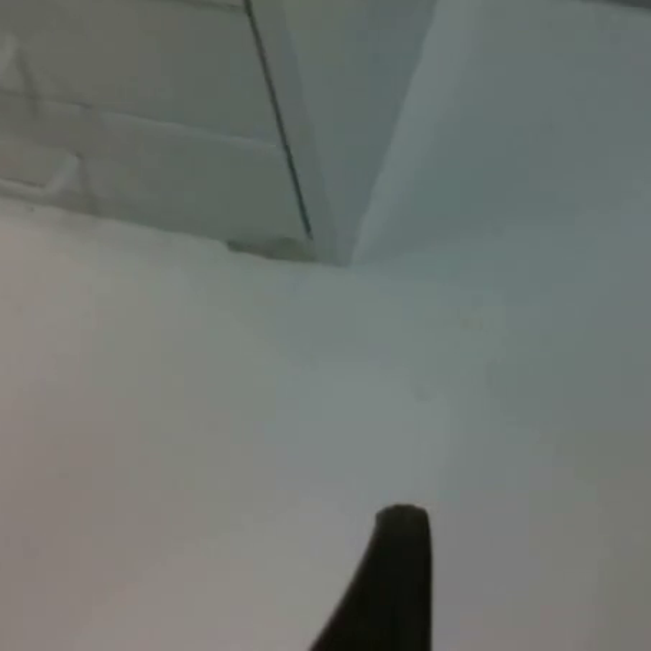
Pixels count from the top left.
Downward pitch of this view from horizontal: 58 deg
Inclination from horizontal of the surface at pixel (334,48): 88 deg
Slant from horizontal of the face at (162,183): 90 deg
